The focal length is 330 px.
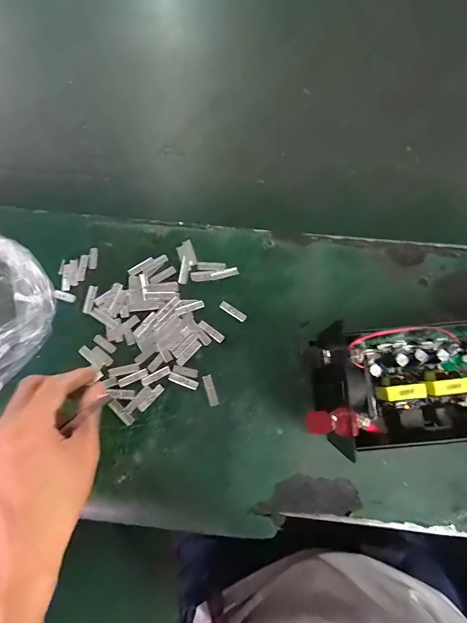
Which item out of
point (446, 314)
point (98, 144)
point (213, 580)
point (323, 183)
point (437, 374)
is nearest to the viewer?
point (437, 374)

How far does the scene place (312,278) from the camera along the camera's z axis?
36.0 cm

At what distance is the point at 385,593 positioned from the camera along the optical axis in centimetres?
36.8

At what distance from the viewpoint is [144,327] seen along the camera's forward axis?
13.75 inches

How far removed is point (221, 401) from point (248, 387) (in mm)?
30

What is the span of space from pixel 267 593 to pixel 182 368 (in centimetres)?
26.2

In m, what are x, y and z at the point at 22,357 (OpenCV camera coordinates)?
(-0.208, 0.045, 0.328)

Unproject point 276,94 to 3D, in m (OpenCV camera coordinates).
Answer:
(0.099, -0.503, 0.774)

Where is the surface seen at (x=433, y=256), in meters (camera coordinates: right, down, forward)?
(0.215, -0.059, 0.357)

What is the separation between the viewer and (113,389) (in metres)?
0.33

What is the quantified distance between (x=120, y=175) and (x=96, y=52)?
0.38m

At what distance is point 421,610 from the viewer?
1.182 ft

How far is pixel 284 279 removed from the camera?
0.36 metres

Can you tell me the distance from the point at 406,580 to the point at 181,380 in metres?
0.36

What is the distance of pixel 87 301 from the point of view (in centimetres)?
35.7

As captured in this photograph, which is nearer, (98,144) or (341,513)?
(341,513)

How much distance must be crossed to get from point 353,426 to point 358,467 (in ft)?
0.36

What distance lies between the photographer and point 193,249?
37.0 cm

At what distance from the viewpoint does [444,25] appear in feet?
1.10

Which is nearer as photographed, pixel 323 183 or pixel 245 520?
pixel 245 520

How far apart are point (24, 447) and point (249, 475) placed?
18.9cm

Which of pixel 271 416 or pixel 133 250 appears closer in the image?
pixel 271 416

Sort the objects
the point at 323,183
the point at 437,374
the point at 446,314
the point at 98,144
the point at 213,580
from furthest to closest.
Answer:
1. the point at 98,144
2. the point at 323,183
3. the point at 213,580
4. the point at 446,314
5. the point at 437,374
